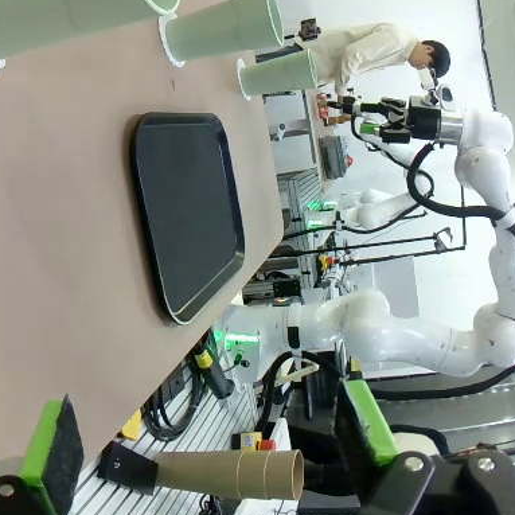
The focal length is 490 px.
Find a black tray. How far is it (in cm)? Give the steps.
Pixel: (180, 152)
Edge pixels: (172, 114), (207, 302)
Span in pixels = sqrt((207 - 172)^2 + (302 - 114)^2) = 191 px
Real span: about 28.0 cm
Distance = focal length * real span / span in pixels = 490 * 28.0 / 191 = 71.8 cm
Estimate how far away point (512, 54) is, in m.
3.85
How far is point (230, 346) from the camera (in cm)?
106.1
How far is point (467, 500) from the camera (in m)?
0.08
